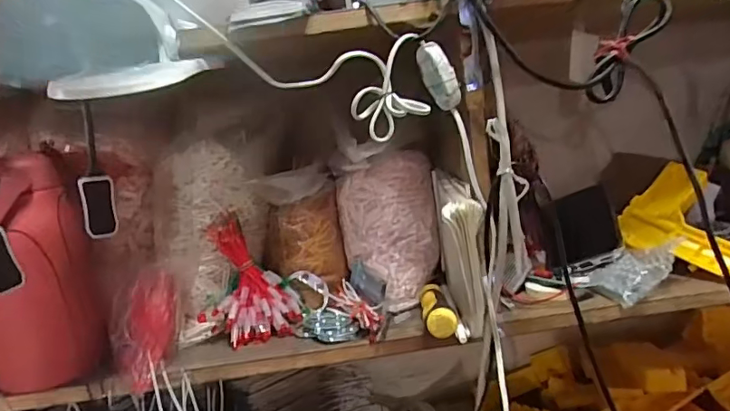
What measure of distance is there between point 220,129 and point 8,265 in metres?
0.220

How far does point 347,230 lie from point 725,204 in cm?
46.3

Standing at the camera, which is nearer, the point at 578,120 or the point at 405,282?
the point at 405,282

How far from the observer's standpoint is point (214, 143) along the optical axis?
0.514 metres

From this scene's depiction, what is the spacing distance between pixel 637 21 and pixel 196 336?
1.699ft

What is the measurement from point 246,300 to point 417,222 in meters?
0.197

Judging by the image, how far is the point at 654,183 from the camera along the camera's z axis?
58.5 centimetres

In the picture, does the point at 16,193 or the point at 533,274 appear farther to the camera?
the point at 533,274

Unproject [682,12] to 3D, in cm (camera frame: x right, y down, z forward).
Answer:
(41.8, -25.5, 66.3)

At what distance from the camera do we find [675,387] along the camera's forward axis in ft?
1.900

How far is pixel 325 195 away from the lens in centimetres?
55.4

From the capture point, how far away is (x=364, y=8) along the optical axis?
0.424 m

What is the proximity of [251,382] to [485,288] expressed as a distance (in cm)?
31.8

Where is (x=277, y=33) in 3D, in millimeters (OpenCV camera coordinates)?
(-73, -144, 420)

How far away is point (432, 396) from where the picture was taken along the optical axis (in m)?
0.715

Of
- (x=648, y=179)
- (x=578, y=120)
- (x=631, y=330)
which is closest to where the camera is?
(x=648, y=179)

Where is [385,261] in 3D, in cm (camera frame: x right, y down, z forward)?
(2.2, 6.0, 54.1)

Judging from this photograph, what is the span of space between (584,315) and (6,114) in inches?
24.40

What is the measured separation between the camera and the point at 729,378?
0.592 metres

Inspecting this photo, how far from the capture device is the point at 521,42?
70.7 cm

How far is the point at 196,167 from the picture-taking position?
51.5 centimetres

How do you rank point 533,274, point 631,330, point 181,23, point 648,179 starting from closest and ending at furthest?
point 181,23 → point 533,274 → point 648,179 → point 631,330

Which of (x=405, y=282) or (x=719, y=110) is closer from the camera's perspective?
(x=405, y=282)
